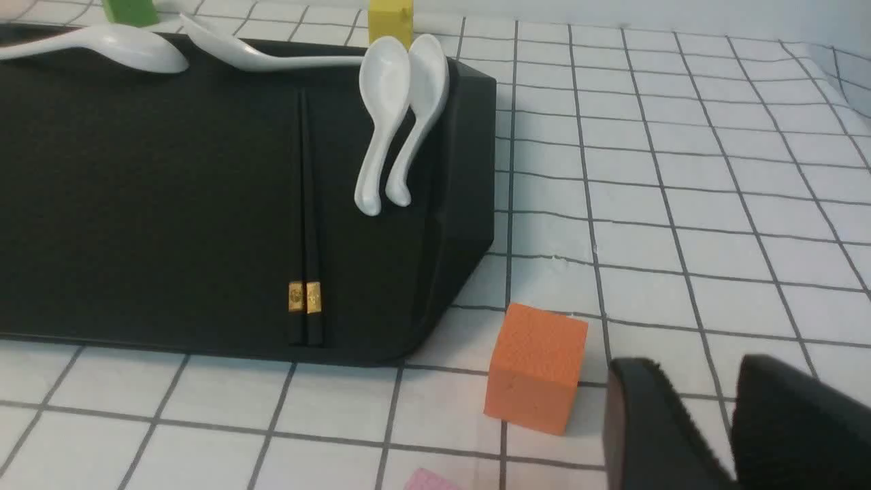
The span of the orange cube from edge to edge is 3.3 cm.
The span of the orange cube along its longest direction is 4.6 cm.
